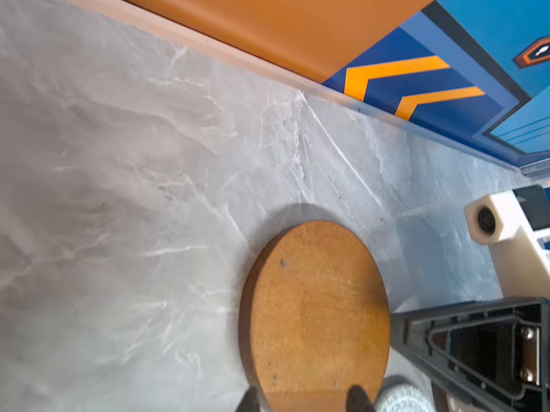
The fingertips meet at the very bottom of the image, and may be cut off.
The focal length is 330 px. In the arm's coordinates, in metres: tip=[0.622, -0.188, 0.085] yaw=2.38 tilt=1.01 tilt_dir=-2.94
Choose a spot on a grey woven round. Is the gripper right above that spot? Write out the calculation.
Grey woven round: at (405, 410)
Going straight down, the gripper lands at: (200, 383)
Error right in the picture ~ 0.146 m
Error up in the picture ~ -0.030 m
Picture right, in the arm's axes = (cos(yaw), sin(yaw)) = (cos(2.38), sin(2.38)) = (-0.724, 0.690)
Picture up, in the arm's axes = (-sin(yaw), cos(yaw)) = (-0.690, -0.724)
Move = error right * picture right + error up * picture up = 0.146 * (-0.724, 0.690) + (-0.030) * (-0.690, -0.724) = (-0.085, 0.122) m
Goal = tip + move = (0.622, -0.188) + (-0.085, 0.122) = (0.537, -0.066) m
Length of the move = sqrt((-0.085)**2 + 0.122**2) = 0.149 m
Lined up (within 0.02 m)? 0.149 >= 0.02, so no
